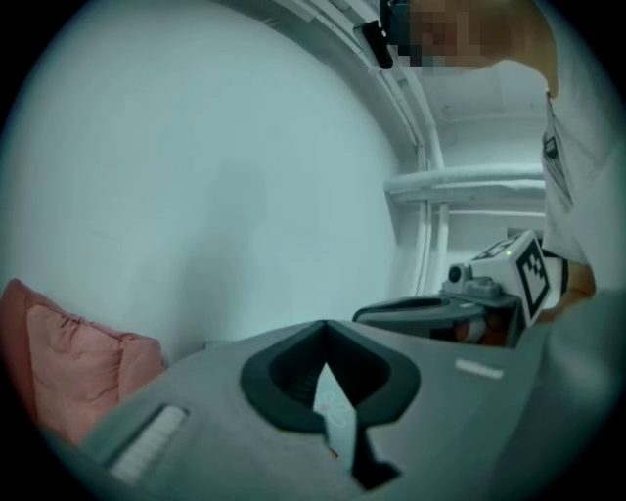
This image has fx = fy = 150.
- closest to lens, the surface at (x=278, y=301) or the surface at (x=358, y=275): surface at (x=278, y=301)
- the surface at (x=404, y=164) or the surface at (x=376, y=255) farther away: surface at (x=404, y=164)
- line length the surface at (x=363, y=189) to the surface at (x=404, y=164) (millimeters): 1106
- the surface at (x=361, y=214)–the surface at (x=278, y=301) distance (millimeters): 831
- true distance the surface at (x=364, y=218) to the surface at (x=358, y=275) (millimeters): 442
- depth reading for the surface at (x=363, y=189) (millimeters): 1062
